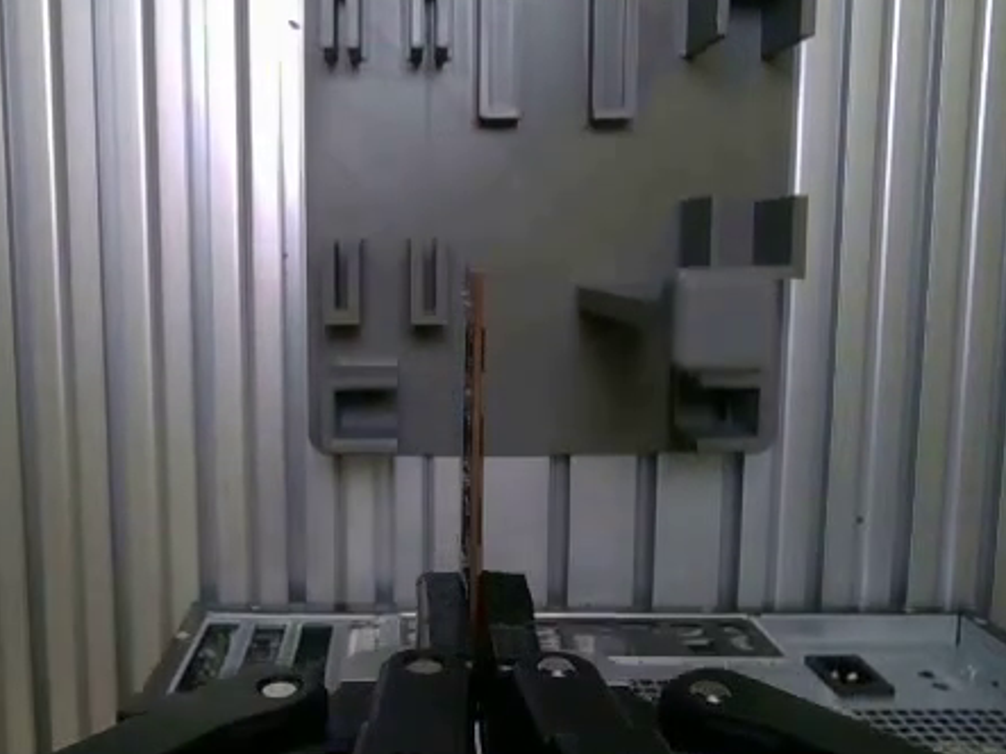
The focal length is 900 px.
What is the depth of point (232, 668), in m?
0.351
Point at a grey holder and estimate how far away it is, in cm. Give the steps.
Location: (557, 119)
Edges: (307, 199), (798, 199)
Span in the image = 798 − 307 = 491 px
Actual span ≈ 19.9 cm
Distance from the camera = focal length × actual span ÷ span in the image = 900 × 19.9 ÷ 491 = 36.5 cm
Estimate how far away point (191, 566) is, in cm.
40.5
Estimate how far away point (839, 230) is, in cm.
39.2
